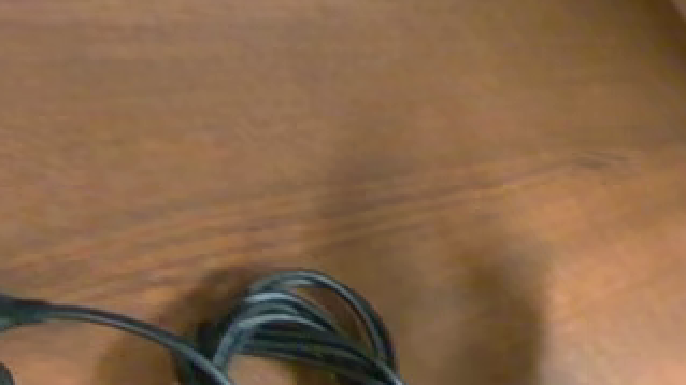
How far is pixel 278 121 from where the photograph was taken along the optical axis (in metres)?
0.433

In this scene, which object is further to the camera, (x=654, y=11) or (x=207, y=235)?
(x=654, y=11)

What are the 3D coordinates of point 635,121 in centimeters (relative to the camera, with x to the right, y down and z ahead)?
(29.6, -7.2, 69.1)

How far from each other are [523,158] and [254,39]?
0.236m

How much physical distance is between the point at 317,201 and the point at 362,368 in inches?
4.36

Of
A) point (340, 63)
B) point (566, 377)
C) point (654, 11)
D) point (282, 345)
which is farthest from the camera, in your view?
point (654, 11)

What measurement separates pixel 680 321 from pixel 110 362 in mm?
455

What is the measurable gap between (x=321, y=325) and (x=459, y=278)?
0.131 m

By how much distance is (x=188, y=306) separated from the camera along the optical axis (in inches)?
13.52

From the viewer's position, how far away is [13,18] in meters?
0.368

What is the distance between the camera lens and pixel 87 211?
1.111 ft

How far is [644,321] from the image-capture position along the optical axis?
1.761 ft

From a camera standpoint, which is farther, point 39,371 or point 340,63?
point 340,63

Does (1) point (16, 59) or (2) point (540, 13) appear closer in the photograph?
(1) point (16, 59)

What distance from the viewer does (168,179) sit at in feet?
1.219

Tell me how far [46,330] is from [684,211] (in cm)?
57.6

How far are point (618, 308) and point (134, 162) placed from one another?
370 mm

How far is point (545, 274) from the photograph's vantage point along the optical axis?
19.67 inches

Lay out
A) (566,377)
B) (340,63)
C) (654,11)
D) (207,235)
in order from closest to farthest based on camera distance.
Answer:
(207,235) → (566,377) → (340,63) → (654,11)

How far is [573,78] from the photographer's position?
2.180 ft

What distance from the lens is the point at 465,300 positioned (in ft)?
1.460

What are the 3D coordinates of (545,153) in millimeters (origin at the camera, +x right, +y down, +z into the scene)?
(169, -33, 575)

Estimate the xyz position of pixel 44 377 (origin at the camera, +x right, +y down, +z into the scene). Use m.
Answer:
(-0.123, 0.076, 0.294)
